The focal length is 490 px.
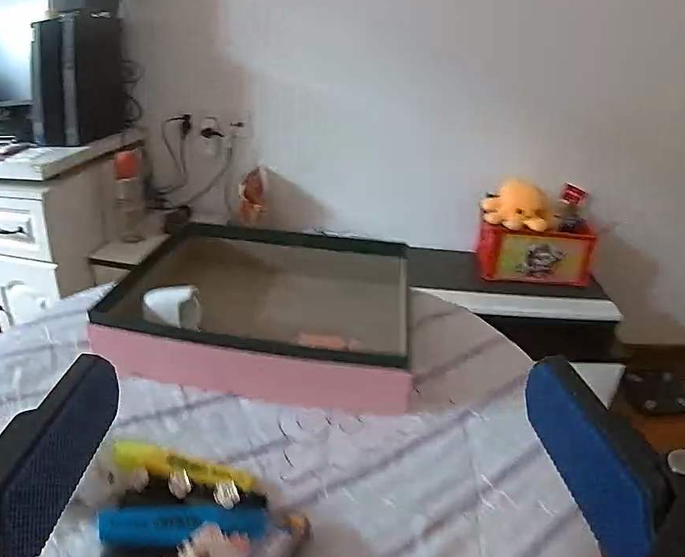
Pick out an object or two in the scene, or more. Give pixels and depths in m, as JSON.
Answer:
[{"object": "blue marker", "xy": [176, 524], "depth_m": 0.254}, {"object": "yellow marker", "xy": [184, 465], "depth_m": 0.308}]

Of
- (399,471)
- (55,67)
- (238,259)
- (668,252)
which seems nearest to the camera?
(399,471)

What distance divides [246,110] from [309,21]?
338 millimetres

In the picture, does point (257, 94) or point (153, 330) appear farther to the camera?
point (257, 94)

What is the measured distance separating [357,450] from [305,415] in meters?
0.056

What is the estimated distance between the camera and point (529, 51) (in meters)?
1.264

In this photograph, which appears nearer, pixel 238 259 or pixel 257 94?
pixel 238 259

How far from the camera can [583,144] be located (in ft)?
4.459

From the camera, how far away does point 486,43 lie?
127.1cm

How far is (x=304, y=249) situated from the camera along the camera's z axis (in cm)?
59.2

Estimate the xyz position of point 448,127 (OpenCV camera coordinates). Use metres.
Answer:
(0.321, -0.443, 1.387)

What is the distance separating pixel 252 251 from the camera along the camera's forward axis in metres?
0.599

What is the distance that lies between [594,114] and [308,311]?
1.255 metres

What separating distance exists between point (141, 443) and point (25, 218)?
3.318 ft

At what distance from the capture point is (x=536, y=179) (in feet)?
4.660

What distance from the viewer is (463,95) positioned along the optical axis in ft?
4.407

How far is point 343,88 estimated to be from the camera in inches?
53.91

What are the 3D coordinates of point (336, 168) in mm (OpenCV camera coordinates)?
(-19, -336, 1472)
